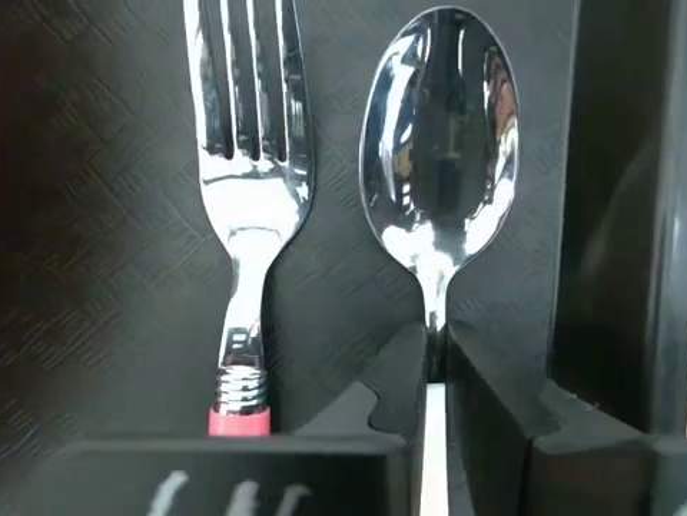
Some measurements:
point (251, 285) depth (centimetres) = 11
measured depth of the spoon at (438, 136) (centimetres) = 10
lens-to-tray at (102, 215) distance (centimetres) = 11
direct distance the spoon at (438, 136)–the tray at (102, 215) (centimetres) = 8
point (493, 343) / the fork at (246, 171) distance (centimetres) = 7
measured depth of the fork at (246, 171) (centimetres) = 11
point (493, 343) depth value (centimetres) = 11
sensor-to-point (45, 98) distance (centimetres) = 11
